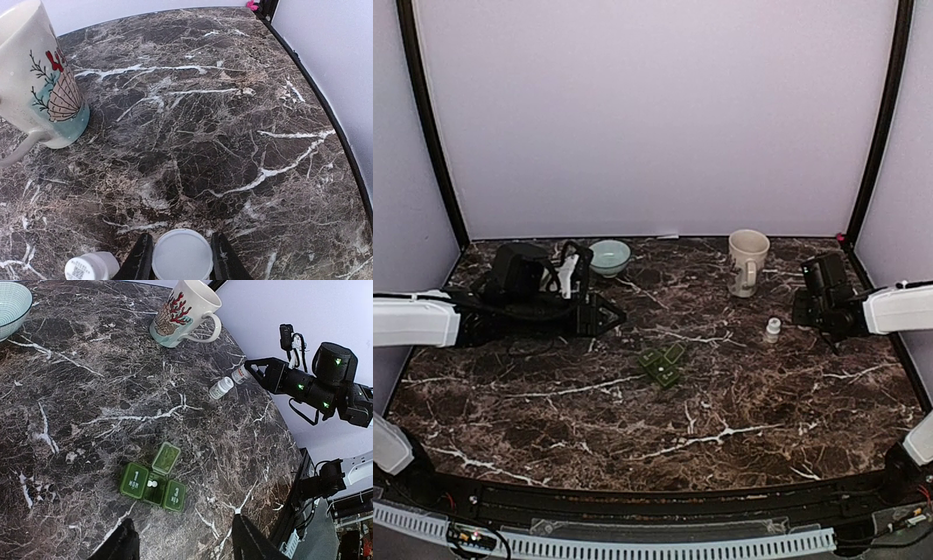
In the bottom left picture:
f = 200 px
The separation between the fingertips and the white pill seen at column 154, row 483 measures 6.8 inches.
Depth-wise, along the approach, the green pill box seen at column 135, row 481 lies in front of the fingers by 4.5 inches.
